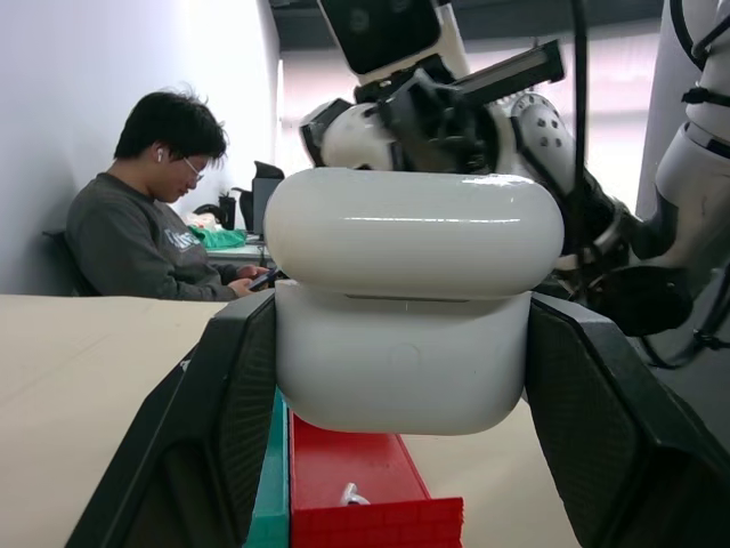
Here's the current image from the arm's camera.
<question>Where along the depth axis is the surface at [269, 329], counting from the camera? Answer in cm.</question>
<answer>8.8 cm</answer>
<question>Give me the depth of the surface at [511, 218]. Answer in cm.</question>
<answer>7.7 cm</answer>
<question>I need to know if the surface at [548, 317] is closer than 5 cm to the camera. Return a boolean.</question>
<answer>False</answer>
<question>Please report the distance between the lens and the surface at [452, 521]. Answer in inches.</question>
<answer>7.4 in</answer>
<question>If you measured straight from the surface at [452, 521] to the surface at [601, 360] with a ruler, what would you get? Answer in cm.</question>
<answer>15.2 cm</answer>
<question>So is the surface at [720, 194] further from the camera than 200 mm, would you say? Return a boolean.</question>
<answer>True</answer>
